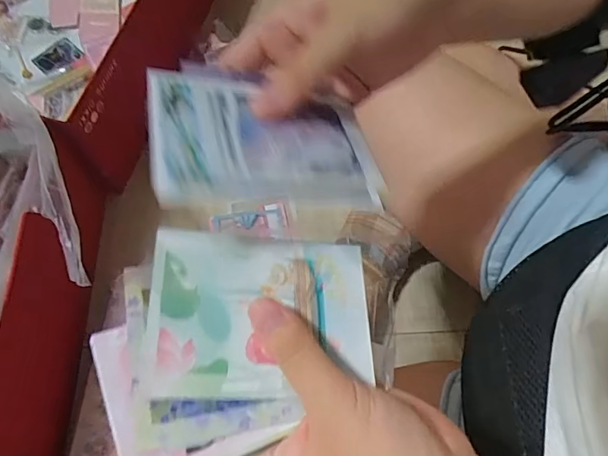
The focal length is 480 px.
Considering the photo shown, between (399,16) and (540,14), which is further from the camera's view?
(540,14)

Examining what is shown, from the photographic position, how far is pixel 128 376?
0.192 meters

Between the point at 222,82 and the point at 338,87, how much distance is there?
0.067m

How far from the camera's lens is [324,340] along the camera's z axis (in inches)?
8.78

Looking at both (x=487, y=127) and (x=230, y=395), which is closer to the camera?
(x=230, y=395)

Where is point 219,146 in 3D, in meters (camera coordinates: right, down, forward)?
(-0.038, -0.037, 0.216)

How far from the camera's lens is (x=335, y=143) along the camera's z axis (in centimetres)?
24.3

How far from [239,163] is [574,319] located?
0.212 m

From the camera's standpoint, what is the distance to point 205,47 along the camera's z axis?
0.668 m

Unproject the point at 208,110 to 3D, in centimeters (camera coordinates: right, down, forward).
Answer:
(-4.5, -5.6, 22.6)

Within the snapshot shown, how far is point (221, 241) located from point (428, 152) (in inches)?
11.62

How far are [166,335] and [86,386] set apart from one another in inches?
13.71

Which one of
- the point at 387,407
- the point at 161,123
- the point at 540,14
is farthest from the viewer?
the point at 540,14

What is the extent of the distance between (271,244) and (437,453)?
0.382ft

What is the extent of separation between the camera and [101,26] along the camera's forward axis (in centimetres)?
71.7

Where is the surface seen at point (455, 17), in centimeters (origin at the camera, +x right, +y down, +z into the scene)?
(8.0, -11.2, 25.4)

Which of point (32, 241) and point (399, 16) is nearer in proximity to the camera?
point (399, 16)

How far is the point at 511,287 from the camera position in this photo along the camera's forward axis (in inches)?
15.77

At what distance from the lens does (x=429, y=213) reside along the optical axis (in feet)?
1.536

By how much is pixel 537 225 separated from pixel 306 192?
0.287 meters

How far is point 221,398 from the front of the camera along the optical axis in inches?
7.81

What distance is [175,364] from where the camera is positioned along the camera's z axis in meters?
0.199

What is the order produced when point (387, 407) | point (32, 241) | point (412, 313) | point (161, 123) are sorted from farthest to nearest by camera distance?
point (412, 313) > point (32, 241) > point (161, 123) > point (387, 407)
